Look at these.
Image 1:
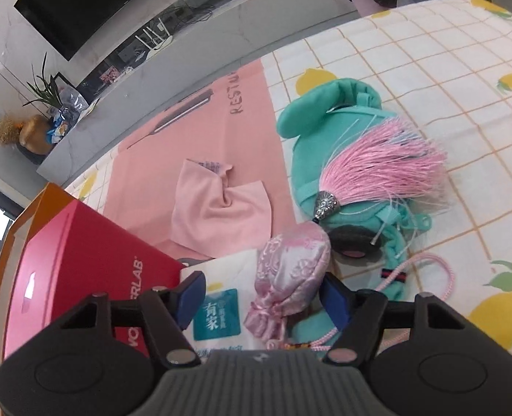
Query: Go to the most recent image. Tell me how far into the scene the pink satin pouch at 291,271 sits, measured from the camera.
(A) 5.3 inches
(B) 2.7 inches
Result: A
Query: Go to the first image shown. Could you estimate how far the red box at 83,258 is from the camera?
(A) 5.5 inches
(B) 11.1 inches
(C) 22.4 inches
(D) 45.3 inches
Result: A
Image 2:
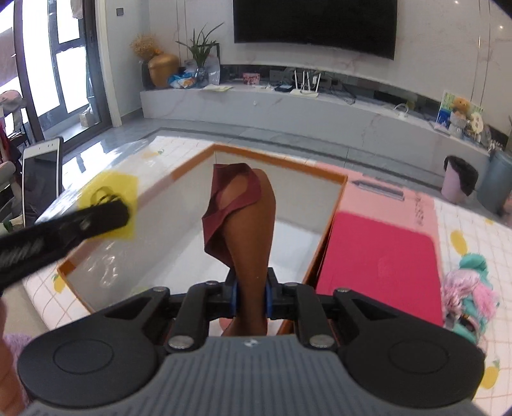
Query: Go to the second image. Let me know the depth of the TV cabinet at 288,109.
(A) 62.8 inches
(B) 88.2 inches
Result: A
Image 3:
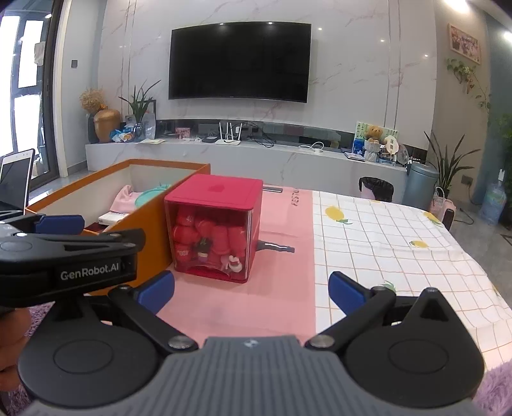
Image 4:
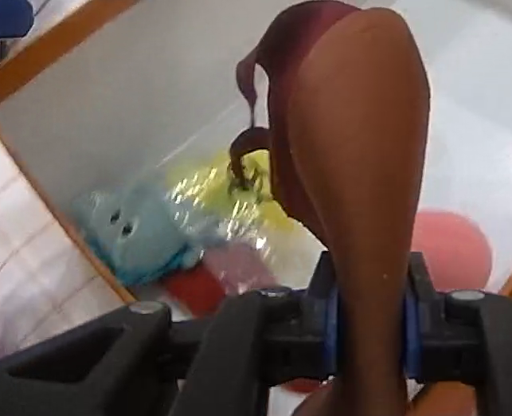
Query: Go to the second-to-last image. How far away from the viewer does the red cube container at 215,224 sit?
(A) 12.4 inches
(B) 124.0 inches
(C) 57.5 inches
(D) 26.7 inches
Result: A
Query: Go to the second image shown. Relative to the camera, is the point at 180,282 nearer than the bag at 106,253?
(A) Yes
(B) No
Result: B
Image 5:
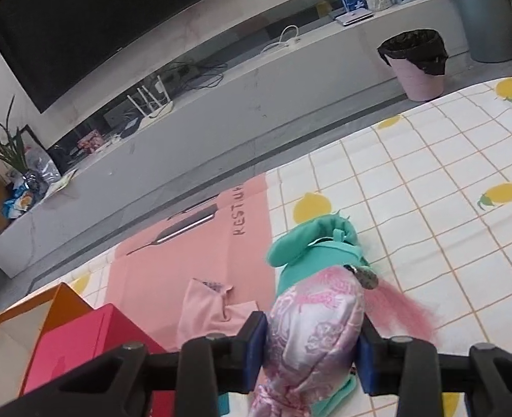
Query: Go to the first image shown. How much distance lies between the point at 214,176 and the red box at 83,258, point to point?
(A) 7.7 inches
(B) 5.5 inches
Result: B
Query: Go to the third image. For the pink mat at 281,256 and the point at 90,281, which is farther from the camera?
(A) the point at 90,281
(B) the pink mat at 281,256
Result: B
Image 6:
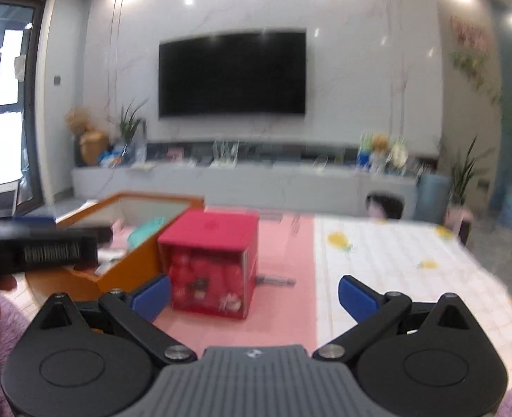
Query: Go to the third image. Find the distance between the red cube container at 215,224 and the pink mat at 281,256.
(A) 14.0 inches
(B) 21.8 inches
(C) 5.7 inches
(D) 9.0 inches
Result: C
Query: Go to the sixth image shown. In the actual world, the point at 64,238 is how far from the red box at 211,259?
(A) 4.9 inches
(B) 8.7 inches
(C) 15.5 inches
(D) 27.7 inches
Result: B
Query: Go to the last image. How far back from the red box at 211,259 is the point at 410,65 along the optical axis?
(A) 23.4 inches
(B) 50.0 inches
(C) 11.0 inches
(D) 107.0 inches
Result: B
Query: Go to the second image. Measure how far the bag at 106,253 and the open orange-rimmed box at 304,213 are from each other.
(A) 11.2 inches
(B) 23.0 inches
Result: A
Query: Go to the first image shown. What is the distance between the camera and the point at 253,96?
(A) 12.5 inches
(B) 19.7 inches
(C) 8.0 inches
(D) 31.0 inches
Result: A
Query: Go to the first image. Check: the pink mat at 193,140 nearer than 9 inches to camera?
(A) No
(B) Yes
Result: A
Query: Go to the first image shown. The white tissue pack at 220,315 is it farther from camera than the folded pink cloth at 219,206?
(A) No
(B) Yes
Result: A
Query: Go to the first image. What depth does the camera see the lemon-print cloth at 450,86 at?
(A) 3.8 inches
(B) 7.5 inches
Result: B
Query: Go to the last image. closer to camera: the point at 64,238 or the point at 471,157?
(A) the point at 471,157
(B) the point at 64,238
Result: B
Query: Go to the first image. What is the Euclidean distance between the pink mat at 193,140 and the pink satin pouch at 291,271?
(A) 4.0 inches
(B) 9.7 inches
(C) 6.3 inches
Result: B
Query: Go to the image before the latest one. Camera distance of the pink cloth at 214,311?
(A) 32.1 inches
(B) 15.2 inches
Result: B
